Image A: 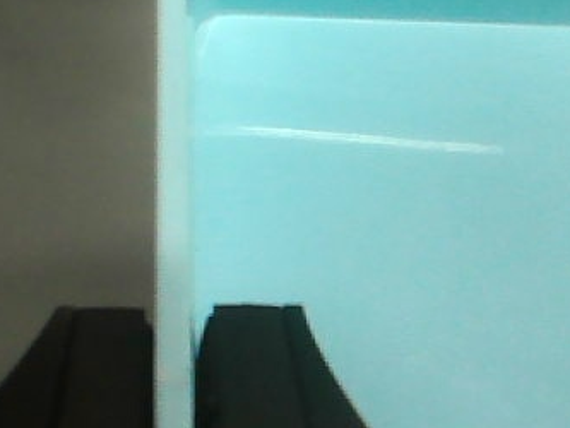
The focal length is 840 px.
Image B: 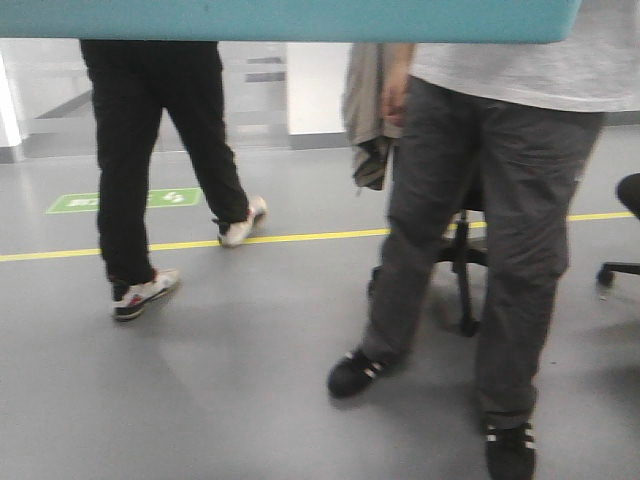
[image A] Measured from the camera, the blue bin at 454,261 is 8.7 inches away.
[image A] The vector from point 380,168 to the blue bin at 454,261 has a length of 1.1 inches.
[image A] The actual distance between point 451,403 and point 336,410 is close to 5.4 inches.
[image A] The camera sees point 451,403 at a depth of 8.8 inches.
